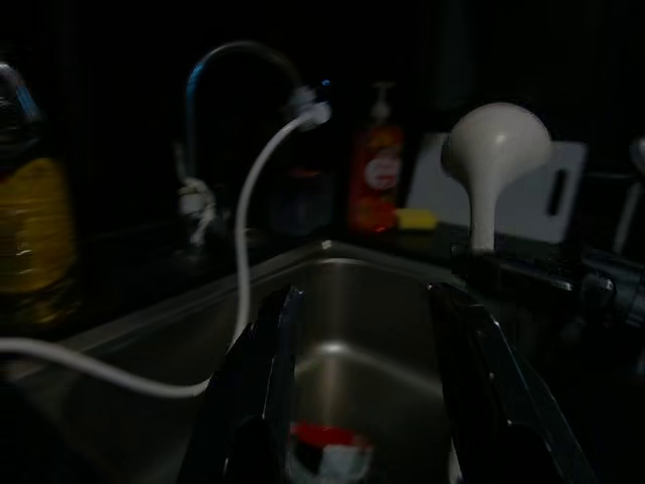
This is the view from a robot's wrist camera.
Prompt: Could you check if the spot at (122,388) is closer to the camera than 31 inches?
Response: yes

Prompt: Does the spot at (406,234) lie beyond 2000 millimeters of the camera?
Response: no

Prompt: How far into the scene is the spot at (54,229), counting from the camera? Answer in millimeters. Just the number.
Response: 420

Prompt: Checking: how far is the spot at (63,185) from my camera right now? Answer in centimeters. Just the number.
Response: 41.9

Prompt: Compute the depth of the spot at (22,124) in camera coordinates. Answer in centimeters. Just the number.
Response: 36.7

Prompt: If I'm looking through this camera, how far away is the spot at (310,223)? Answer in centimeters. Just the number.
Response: 78.2

